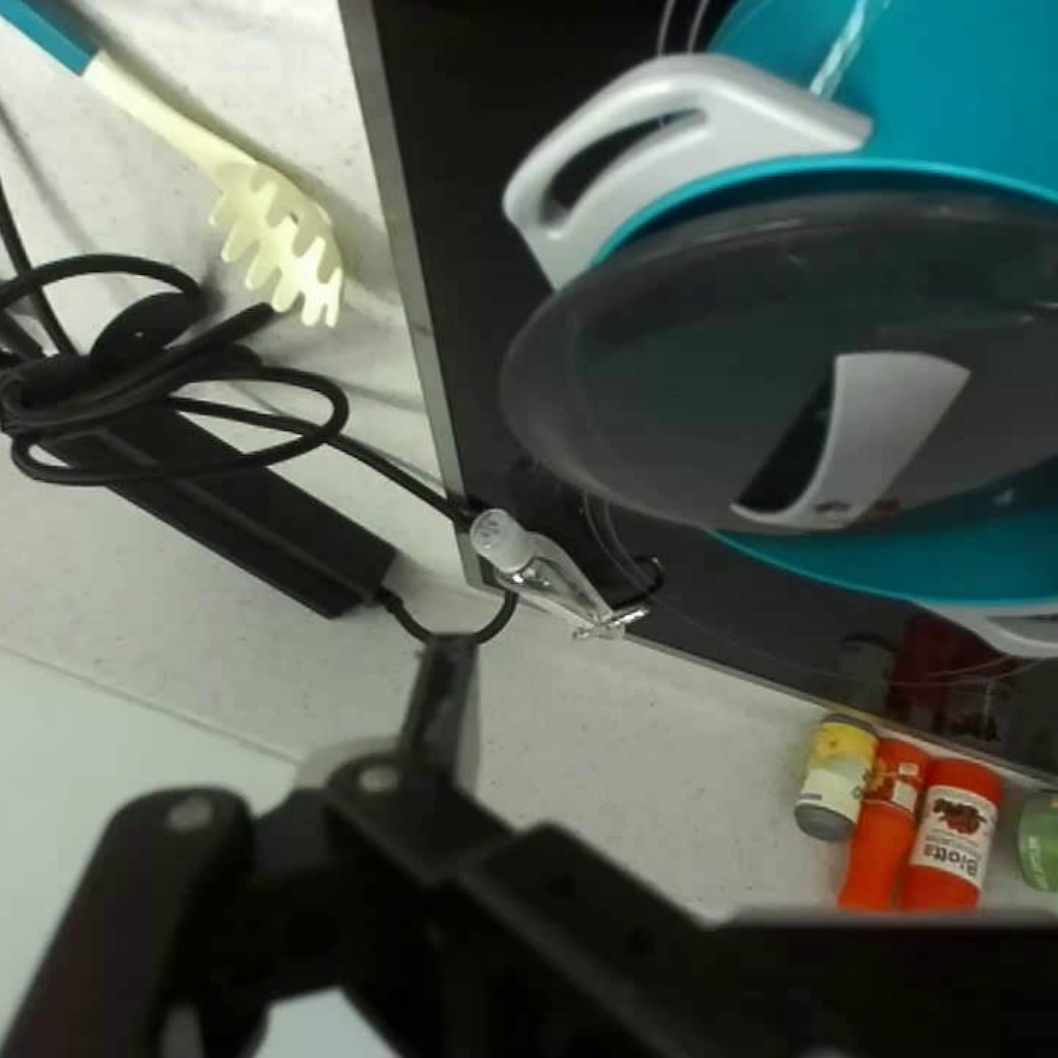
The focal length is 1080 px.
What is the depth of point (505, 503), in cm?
43.8
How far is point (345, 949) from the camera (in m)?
0.12
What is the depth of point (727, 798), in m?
0.51
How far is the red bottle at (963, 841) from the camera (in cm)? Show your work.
Real size ~ 3.1 cm
Opposite edges: (917, 831), (990, 848)
Size in the image = sqrt((990 - 917)**2 + (848 - 831)**2) = 75 px
Distance = focal length * real size / size in the image = 1080 * 3.1 / 75 = 44.6 cm
